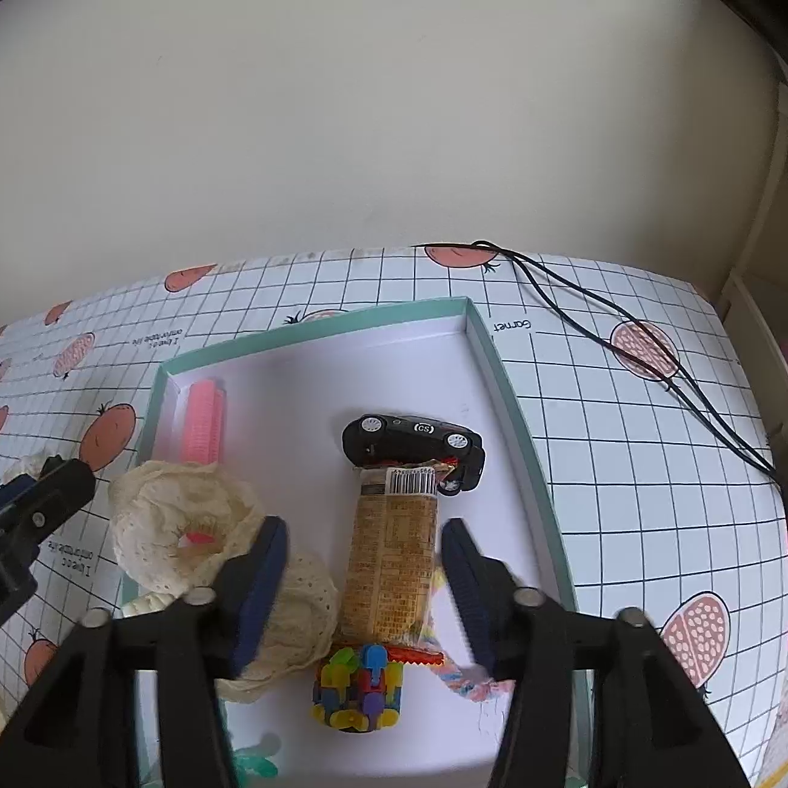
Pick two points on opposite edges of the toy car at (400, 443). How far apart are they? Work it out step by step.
Actual size ≈ 7.2 cm
Endpoints: (347, 426), (482, 470)
Size in the image = √((482 - 347)² + (470 - 426)²) = 142 px
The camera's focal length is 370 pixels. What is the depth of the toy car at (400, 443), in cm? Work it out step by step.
Distance = focal length · actual size / size in the image = 370 · 7.2 / 142 = 18.8 cm
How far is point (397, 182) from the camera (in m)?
0.31
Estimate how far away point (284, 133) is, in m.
0.27
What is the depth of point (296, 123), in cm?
26.5
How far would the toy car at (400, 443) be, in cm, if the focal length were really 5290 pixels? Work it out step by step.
Distance = focal length · actual size / size in the image = 5290 · 7.2 / 142 = 268.2 cm
